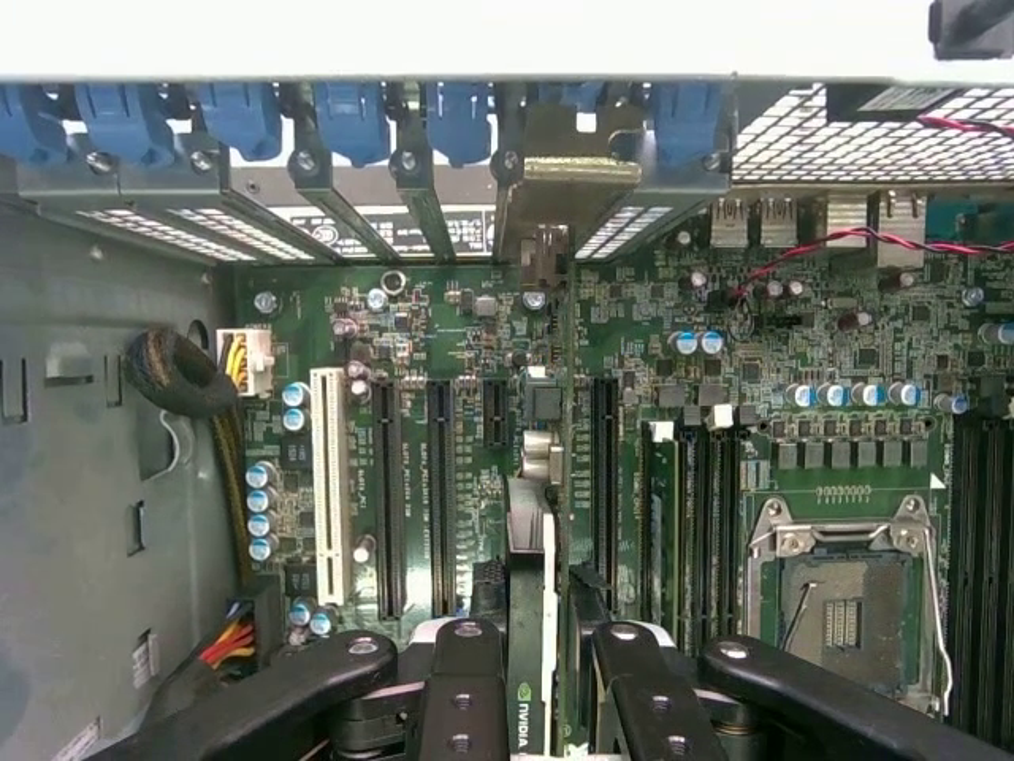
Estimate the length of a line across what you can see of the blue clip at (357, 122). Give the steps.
True size ≈ 1.2 cm
Edge pixels: (319, 127), (387, 120)
Size in the image = sqrt((387 - 319)^2 + (127 - 120)^2) = 68 px
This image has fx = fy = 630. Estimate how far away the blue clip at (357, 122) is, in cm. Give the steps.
Distance from the camera = focal length * true size / size in the image = 630 * 1.2 / 68 = 11.1 cm
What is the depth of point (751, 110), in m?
0.134
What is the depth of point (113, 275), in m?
0.167
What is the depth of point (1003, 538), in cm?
24.5
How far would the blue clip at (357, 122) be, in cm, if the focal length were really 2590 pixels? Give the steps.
Distance from the camera = focal length * true size / size in the image = 2590 * 1.2 / 68 = 45.7 cm
